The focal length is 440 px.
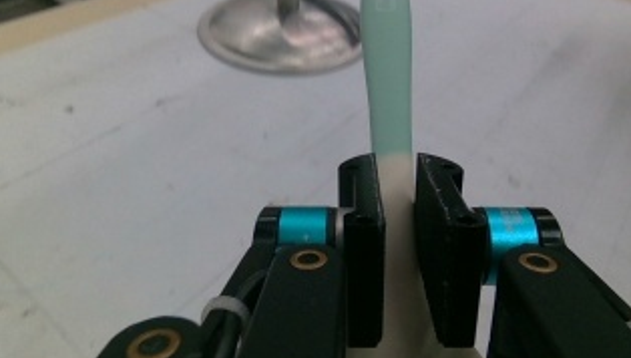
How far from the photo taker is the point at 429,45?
1.237 ft

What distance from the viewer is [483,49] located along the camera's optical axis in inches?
14.81

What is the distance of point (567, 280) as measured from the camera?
0.061m

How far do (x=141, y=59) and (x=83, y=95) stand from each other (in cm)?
5.5

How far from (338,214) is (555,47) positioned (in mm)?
400

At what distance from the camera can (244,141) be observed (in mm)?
278

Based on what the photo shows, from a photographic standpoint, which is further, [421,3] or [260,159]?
[421,3]

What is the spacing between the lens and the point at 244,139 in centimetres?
27.9

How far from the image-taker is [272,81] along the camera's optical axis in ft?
1.067

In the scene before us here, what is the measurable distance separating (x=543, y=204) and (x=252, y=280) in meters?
0.230

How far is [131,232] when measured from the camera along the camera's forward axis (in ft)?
0.741

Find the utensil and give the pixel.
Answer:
[386, 51]

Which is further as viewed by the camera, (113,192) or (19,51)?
(19,51)

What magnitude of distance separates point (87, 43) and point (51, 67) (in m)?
0.038

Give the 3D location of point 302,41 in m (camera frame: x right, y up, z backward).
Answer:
(-0.010, 0.113, -0.358)

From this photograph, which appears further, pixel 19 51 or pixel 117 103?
pixel 19 51

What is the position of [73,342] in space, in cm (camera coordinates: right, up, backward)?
(-9.8, -6.6, -18.7)

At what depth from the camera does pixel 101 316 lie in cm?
19.5
